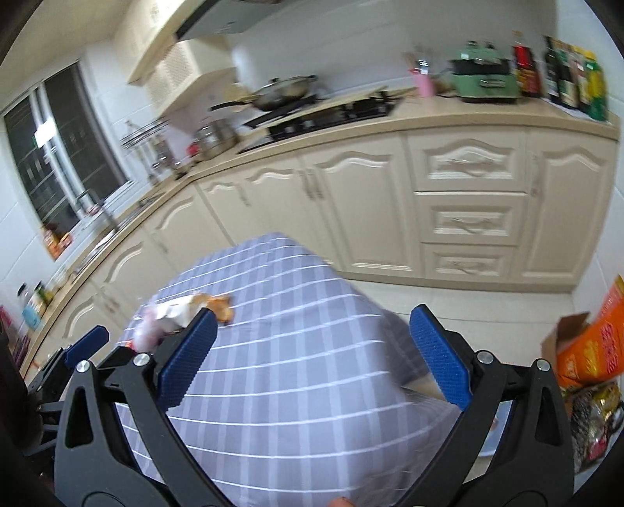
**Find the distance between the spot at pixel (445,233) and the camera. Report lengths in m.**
The depth is 0.808 metres.

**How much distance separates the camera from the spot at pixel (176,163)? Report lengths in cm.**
Depth: 169.8 centimetres.

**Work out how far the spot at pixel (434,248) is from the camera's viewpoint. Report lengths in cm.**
It's about 88.0 centimetres away.

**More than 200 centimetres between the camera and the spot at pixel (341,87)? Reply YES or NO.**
NO

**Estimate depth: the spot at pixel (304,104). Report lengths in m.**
1.029 metres or so.

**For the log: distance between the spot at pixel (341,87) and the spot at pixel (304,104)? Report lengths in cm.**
About 29.0 centimetres, straight-line.

